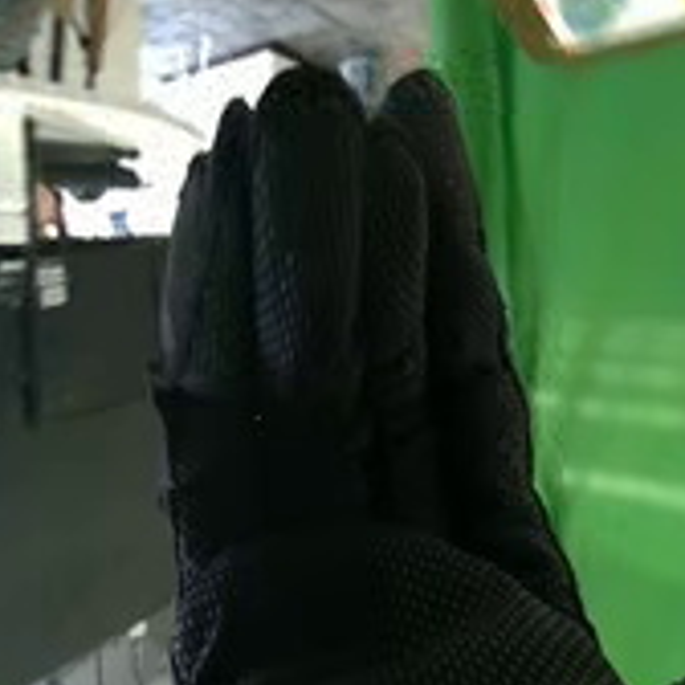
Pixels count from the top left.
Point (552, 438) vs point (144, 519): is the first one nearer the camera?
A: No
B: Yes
A
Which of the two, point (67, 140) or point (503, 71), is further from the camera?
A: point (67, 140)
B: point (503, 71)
B
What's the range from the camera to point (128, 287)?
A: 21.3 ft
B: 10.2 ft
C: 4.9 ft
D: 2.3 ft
D
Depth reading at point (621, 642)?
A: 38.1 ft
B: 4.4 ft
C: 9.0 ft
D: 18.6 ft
B
